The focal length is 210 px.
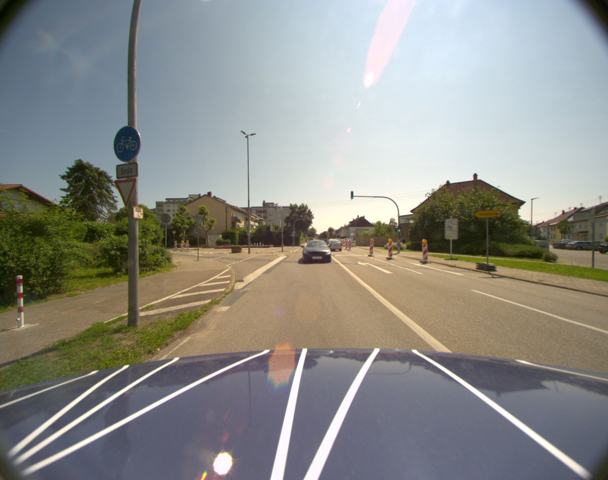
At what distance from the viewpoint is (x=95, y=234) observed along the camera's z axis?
15761mm

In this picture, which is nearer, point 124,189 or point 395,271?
point 124,189

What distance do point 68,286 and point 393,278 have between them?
447 inches

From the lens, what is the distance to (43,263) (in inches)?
219

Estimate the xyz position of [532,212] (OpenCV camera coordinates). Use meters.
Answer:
(26.08, -3.43, 24.49)

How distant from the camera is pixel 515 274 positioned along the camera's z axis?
9810 mm

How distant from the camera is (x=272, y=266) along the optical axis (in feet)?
43.6

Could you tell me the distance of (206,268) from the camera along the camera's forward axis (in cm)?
1245

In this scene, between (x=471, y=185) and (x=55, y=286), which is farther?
(x=471, y=185)

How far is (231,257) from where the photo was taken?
19501mm

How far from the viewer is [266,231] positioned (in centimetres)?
4761

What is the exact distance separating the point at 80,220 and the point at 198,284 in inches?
164

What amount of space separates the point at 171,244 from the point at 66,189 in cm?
3106

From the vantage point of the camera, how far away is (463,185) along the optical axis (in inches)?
1454

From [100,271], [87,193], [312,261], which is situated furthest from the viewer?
[87,193]

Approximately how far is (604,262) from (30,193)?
56.0 meters

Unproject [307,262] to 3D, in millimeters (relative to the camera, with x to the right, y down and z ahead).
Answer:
(133, 1257, 13385)

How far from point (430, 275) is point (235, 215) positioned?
5122cm

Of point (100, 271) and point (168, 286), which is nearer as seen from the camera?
point (168, 286)

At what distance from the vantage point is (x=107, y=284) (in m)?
8.03

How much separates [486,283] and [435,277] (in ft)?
5.65

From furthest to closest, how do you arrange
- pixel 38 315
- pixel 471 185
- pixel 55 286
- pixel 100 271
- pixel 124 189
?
pixel 471 185 > pixel 100 271 > pixel 55 286 > pixel 38 315 > pixel 124 189

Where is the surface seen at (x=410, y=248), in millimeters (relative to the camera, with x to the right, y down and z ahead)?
(15459, 846, 31251)
